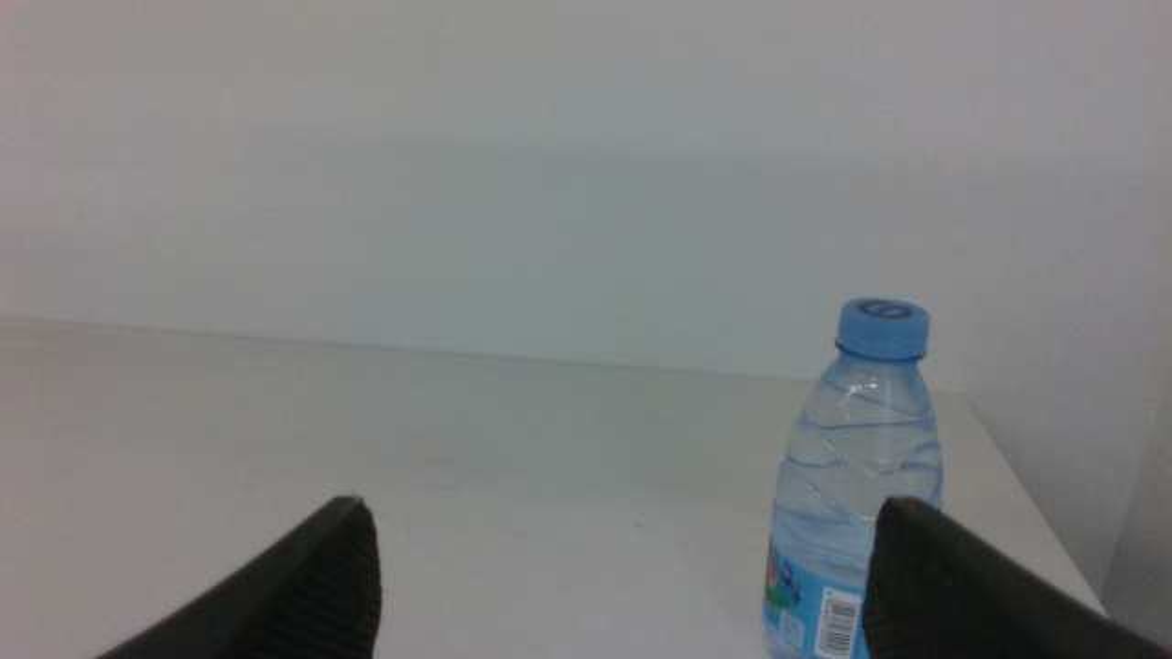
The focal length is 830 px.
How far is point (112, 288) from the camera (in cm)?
70.7
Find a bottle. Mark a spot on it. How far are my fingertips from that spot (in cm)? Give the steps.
Where the fingertips would meet: at (631, 549), depth ≈ 11.9 cm
Bottle: at (861, 460), depth ≈ 31.1 cm
Forward = object depth - fingertip depth = 31.1 - 11.9 = 19.2 cm
Right of the fingertips ≈ 9.7 cm
Down from the fingertips ≈ 1.8 cm
Distance = sqrt(forward^2 + right^2 + down^2) = sqrt(19.2^2 + 9.7^2 + 1.8^2) = 21.6 cm
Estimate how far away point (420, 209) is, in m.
0.645
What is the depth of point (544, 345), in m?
0.674
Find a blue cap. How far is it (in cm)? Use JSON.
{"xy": [881, 323], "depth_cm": 30.2}
